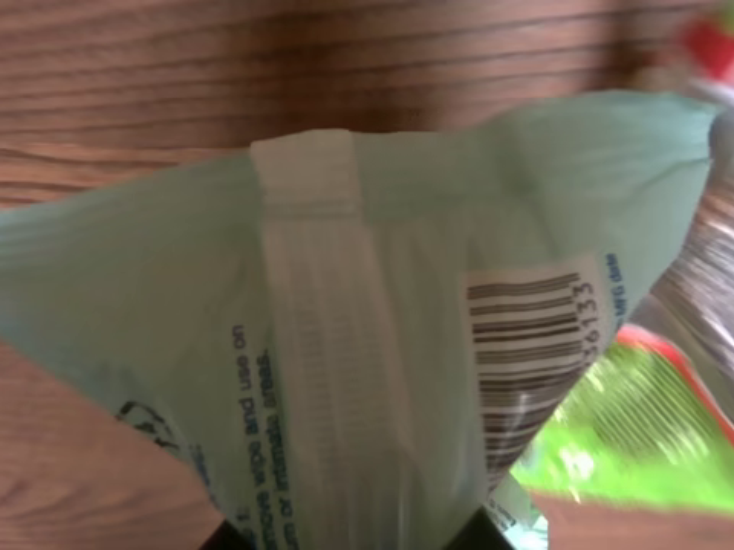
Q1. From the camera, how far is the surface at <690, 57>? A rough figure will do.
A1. 14cm

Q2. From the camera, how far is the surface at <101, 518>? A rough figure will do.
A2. 25cm

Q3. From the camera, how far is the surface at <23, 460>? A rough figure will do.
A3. 23cm

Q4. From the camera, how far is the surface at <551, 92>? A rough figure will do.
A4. 14cm

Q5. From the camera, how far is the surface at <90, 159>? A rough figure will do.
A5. 16cm

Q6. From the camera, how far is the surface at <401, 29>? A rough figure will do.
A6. 14cm

